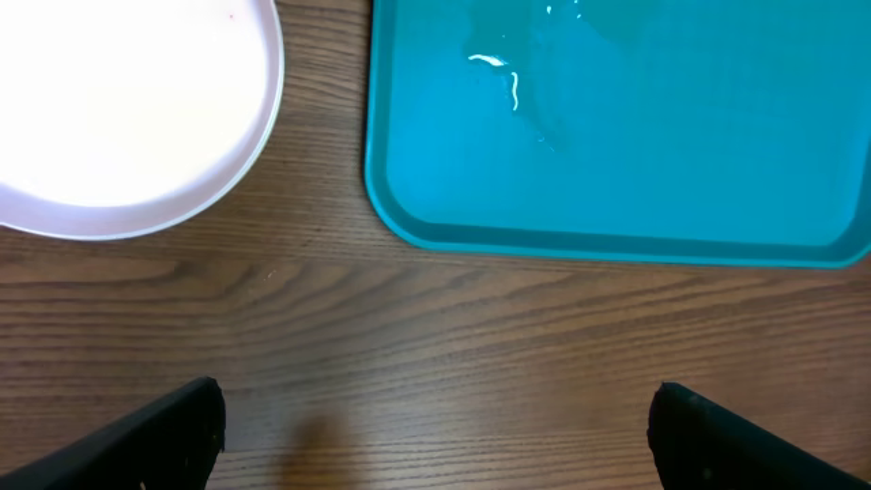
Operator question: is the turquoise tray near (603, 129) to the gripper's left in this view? Nope.
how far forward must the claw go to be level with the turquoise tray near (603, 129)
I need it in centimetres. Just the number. 23.1
